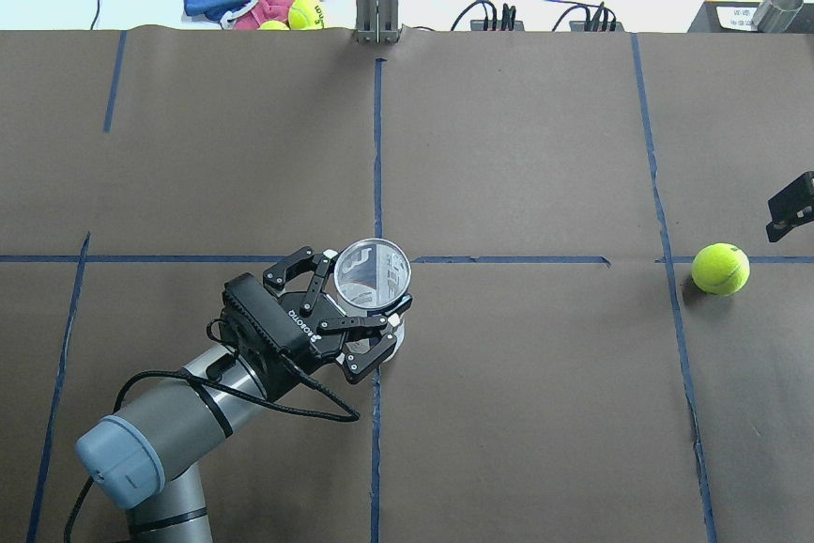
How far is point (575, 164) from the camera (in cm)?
95.4
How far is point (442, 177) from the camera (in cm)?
94.3
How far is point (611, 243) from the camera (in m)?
0.908
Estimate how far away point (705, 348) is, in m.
0.854
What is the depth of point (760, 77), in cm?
101.6
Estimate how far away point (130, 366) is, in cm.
84.0
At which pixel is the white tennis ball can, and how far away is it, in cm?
(372, 272), 74.5 cm
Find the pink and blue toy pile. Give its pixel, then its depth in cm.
(232, 15), 116.4 cm
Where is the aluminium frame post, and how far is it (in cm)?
(376, 20), 99.0 cm
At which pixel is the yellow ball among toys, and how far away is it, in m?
(303, 15), 1.116 m
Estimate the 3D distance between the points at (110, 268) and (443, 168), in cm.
48.5
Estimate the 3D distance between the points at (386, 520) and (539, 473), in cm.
19.3
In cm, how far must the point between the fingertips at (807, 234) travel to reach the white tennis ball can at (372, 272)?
49.2
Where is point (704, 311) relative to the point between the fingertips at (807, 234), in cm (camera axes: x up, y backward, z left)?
-8.1, -13.3, 5.3
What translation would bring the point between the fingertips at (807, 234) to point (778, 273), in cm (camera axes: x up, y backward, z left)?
-2.9, -15.5, -5.9
